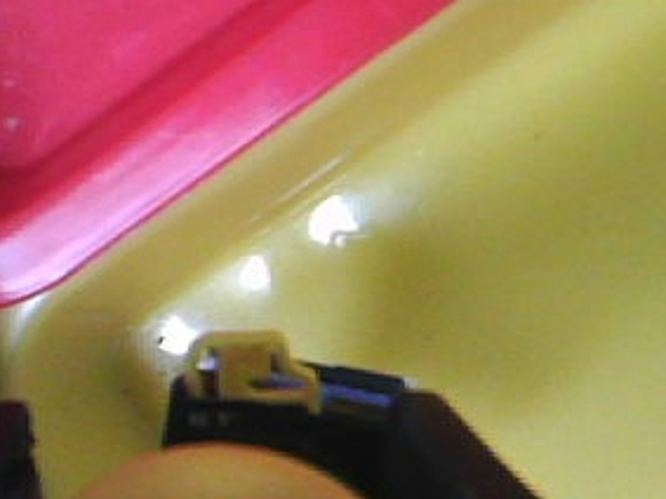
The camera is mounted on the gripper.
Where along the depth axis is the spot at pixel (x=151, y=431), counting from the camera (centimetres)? 22.1 cm
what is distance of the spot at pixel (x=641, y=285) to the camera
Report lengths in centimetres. 21.3 cm
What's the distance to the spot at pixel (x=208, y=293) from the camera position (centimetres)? 22.0 cm
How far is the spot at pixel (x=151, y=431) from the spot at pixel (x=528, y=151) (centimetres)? 8.7 cm
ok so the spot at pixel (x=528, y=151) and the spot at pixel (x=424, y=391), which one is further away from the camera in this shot the spot at pixel (x=528, y=151)
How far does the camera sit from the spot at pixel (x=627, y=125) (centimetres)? 21.1 cm
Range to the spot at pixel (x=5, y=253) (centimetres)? 19.0 cm
